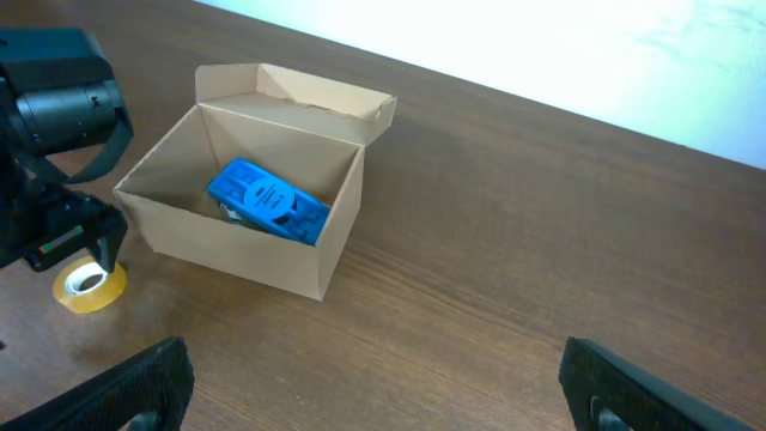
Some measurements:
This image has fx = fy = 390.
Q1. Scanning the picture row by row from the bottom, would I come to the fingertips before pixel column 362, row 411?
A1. No.

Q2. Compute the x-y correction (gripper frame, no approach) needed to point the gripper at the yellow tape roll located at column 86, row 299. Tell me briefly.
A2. It's 27.8 cm left and 15.4 cm down.

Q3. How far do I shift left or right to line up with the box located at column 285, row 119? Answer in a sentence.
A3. Seen from the wrist camera, the box located at column 285, row 119 is offset from the fingertips by 10.7 cm left.

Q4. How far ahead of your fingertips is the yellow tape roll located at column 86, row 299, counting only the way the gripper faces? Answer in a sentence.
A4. Moving straight along its axis, the tool tip reaches the level of the yellow tape roll located at column 86, row 299 after 22.3 cm.

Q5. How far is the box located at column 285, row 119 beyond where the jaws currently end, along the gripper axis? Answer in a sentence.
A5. Looking down the gripper's axis, the fingertips are behind the box located at column 285, row 119 by 36.3 cm.

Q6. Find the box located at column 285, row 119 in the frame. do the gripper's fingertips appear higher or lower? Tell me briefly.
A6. The gripper's fingertips are lower in the frame.

